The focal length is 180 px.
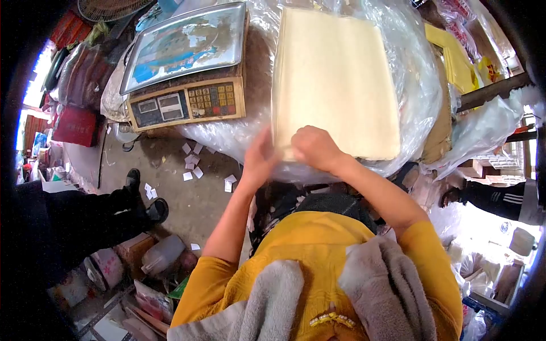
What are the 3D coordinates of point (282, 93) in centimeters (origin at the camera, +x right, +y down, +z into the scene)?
(-0.2, -17.8, 39.7)

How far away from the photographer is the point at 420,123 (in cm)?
38.4

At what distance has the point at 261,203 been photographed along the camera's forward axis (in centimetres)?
45.6

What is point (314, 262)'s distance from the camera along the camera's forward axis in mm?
241

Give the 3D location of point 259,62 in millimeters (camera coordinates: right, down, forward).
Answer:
(-64, -280, 404)

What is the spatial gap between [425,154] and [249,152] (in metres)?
0.527

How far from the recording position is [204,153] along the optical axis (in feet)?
2.725

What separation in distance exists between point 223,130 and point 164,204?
2.505 feet

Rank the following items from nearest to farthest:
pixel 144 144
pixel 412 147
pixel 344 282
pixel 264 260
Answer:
pixel 344 282, pixel 264 260, pixel 412 147, pixel 144 144

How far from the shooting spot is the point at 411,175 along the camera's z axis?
45.1 centimetres

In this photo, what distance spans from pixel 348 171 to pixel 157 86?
454 millimetres

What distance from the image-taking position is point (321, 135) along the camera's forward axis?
0.337 metres

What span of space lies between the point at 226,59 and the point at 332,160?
29.4cm

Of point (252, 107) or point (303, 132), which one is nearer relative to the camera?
point (303, 132)

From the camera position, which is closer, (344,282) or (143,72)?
(344,282)

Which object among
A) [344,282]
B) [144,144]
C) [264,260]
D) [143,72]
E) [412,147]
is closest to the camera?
[344,282]

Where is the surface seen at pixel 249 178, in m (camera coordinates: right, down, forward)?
(-0.068, 0.022, 0.347)

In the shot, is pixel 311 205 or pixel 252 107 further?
pixel 311 205

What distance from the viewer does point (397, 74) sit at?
404 mm

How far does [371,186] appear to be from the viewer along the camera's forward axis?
301mm

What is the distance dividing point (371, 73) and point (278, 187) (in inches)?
16.70

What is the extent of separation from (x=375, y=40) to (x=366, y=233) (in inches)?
22.74

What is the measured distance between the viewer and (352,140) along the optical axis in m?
0.409
